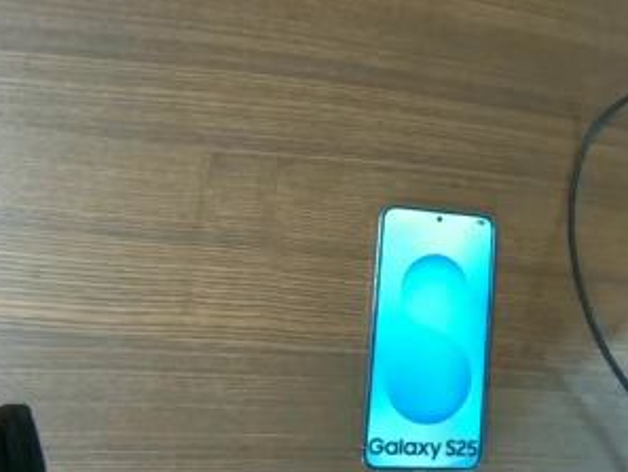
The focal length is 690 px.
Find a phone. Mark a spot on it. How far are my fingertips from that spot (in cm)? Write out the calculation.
Where the fingertips would meet: at (372, 441), depth ≈ 9.5 cm
Phone: at (436, 246), depth ≈ 39.9 cm
Ahead = object depth − fingertip depth = 39.9 − 9.5 = 30.4 cm
Right of the fingertips ≈ 3.4 cm
Down from the fingertips ≈ -0.6 cm
Straight-line distance = √(ahead² + right² + down²) = √(30.4² + 3.4² + (-0.6)²) = 30.6 cm
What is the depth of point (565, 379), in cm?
42.1
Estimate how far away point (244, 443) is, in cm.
36.5
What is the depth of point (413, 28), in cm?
42.1
